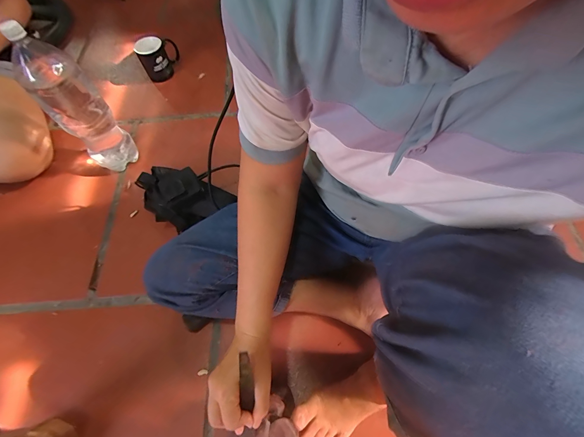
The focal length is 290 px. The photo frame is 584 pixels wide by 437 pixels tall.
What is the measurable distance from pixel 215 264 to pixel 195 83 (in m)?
0.683

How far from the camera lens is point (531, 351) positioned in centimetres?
11.8

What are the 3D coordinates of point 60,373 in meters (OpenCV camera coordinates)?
(-0.424, 0.284, 0.523)

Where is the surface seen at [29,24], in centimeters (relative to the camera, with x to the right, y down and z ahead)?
(-77.4, -57.2, 84.5)

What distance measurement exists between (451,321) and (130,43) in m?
1.218

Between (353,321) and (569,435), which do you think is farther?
(353,321)

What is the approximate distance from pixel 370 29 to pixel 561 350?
17.1cm

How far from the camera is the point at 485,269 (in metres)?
0.162

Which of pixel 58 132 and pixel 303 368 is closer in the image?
pixel 303 368

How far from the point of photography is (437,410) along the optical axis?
6.10 inches

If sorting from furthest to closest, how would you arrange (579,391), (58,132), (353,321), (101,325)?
1. (58,132)
2. (101,325)
3. (353,321)
4. (579,391)

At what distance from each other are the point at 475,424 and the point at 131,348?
1.929ft

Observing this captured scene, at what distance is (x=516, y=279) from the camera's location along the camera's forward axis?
14.1 cm

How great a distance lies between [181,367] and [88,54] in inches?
40.61

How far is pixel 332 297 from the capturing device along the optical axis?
50.7 centimetres

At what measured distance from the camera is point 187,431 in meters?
0.487

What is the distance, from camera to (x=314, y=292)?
0.504 m

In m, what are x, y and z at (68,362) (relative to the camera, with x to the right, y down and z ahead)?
(-0.417, 0.268, 0.534)

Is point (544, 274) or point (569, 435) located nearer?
point (569, 435)

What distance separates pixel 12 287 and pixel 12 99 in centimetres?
44.9

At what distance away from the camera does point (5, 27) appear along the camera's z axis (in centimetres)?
44.8

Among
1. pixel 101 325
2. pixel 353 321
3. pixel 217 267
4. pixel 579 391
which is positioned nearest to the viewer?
pixel 579 391

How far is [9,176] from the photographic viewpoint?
0.650 meters
